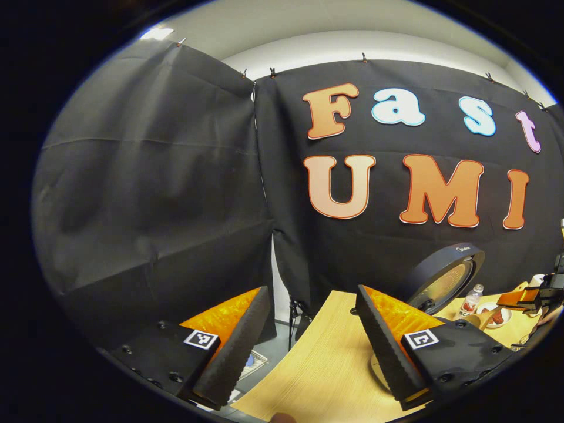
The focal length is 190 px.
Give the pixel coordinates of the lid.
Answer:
(446, 273)

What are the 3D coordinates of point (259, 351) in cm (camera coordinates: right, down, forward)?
(-23.6, 123.7, 107.6)

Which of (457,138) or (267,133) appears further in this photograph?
(267,133)

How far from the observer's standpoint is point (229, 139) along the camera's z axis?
76.6 centimetres

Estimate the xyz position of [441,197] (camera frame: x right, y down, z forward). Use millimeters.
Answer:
(604, -67, 524)

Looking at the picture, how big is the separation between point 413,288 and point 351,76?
3.298 ft

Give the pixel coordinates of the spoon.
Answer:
[473, 320]

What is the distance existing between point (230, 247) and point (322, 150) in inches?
24.19

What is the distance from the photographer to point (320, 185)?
0.837 meters

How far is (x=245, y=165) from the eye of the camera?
2.849 ft

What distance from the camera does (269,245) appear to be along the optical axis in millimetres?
990

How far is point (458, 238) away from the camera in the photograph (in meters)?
0.497

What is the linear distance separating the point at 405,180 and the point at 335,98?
538mm

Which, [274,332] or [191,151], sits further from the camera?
[274,332]

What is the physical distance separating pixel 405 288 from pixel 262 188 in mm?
850

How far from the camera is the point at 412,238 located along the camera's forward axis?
2.051ft

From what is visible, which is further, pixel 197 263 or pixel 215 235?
pixel 215 235

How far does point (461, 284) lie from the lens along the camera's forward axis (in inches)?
9.14

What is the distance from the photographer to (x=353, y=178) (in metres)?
0.730
